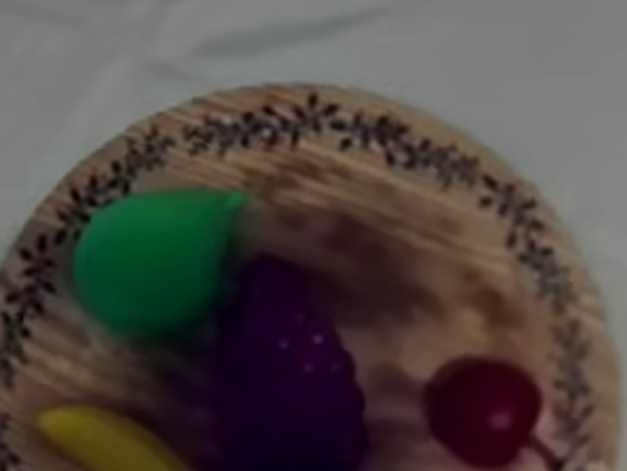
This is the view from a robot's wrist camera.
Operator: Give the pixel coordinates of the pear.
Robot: <157, 262>
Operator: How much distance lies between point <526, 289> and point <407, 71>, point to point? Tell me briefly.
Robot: The straight-line distance between point <526, 289> and point <407, 71> is 12.7 cm.
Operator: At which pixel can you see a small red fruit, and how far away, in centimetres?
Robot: <484, 406>, 33.2 cm
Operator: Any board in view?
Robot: yes
